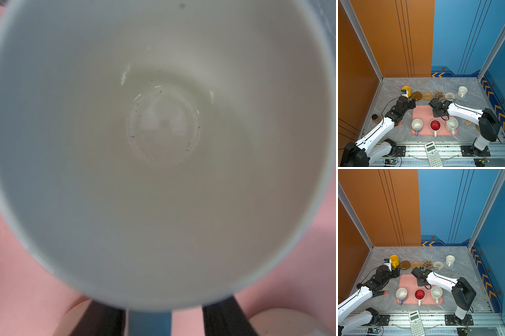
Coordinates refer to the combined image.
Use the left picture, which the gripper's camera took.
What's the horizontal offset of the handle at (x=149, y=326) from the tool tip in this view?
left 0.005 metres
